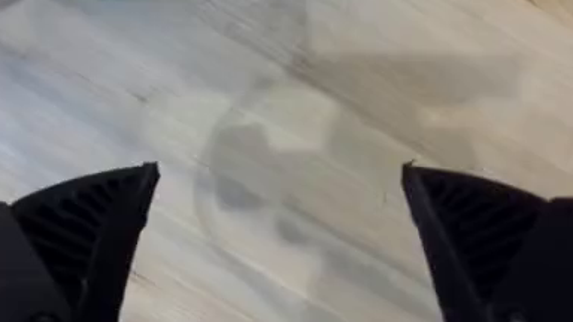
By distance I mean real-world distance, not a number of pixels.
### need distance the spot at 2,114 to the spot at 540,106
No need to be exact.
41 cm

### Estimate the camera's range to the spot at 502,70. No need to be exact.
41 cm

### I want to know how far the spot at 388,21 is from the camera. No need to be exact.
40 cm

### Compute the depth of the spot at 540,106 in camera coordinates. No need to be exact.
41 cm

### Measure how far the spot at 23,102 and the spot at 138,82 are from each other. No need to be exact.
9 cm

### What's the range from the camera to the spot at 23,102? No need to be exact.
41 cm

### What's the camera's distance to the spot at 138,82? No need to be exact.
41 cm

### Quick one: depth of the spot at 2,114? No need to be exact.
41 cm

